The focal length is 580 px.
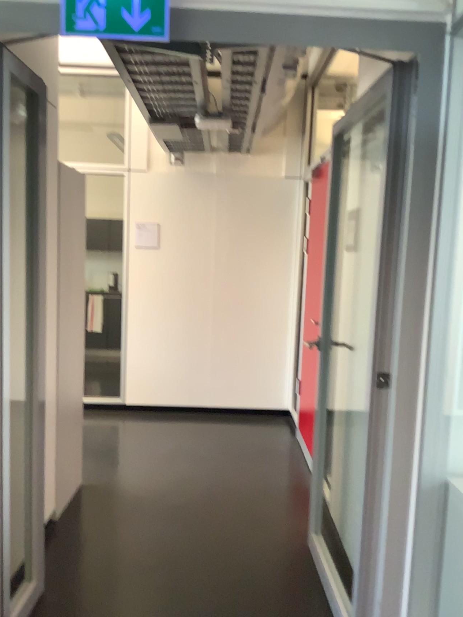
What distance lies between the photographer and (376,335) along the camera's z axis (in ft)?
6.38

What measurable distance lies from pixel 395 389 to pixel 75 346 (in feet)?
6.79

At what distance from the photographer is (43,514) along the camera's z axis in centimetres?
241

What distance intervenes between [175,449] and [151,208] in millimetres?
2066

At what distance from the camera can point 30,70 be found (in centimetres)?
204

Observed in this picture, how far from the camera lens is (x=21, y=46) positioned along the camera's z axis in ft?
6.12

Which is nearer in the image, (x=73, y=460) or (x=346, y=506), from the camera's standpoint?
(x=346, y=506)

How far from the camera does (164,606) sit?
2373 millimetres

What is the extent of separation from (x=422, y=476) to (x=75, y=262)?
2.20 m

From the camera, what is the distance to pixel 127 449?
4.21 m

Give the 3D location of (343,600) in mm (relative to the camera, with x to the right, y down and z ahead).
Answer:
(448, 1167, 2285)

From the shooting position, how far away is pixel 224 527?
308cm

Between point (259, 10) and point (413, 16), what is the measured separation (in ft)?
1.51

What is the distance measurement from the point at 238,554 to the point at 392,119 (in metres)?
2.10

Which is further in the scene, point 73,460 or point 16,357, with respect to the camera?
point 73,460

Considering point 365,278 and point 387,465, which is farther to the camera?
point 365,278

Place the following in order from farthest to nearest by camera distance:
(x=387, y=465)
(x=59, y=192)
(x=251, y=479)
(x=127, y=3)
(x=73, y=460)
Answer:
1. (x=251, y=479)
2. (x=73, y=460)
3. (x=59, y=192)
4. (x=387, y=465)
5. (x=127, y=3)

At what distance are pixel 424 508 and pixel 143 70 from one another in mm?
2062

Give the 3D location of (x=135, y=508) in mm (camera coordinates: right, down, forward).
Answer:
(-547, 1141, 3269)

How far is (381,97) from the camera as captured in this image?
6.65 feet

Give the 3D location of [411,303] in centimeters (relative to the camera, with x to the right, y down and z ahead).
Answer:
(57, -2, 182)

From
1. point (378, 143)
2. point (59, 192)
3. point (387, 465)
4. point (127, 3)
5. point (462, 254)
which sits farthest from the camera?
point (59, 192)

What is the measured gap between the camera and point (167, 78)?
2.65 meters
